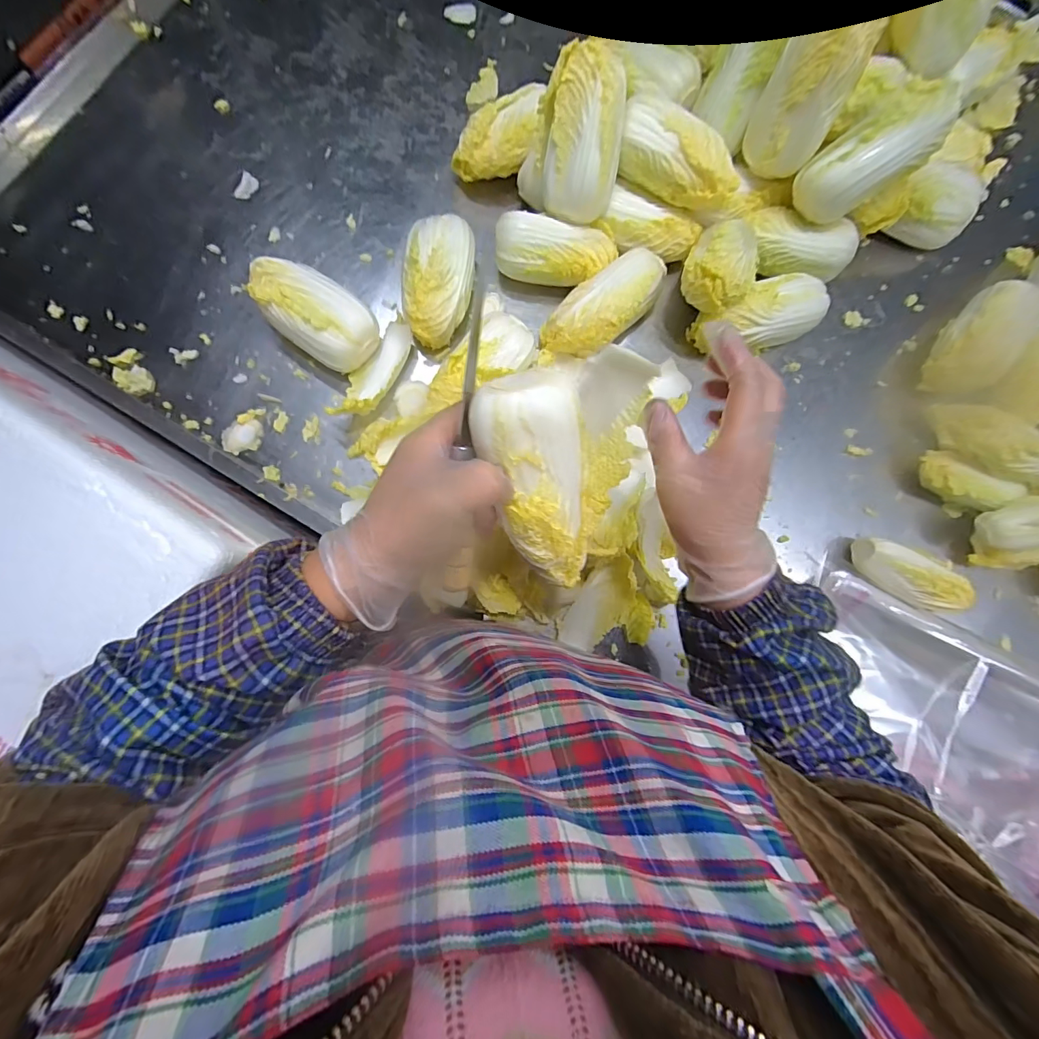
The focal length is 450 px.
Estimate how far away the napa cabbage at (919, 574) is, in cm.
48.7
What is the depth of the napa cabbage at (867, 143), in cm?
46.2
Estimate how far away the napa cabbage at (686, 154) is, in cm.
48.2
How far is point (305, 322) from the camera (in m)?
0.459
